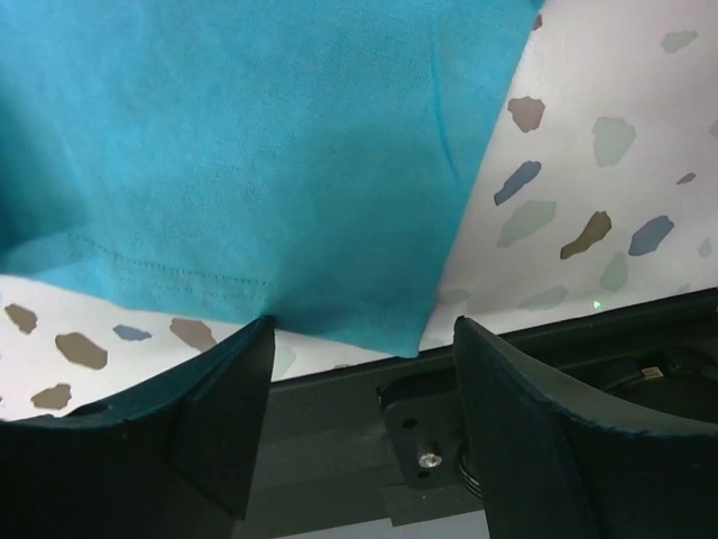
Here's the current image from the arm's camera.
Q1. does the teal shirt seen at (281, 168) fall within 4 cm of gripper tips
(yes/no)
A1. No.

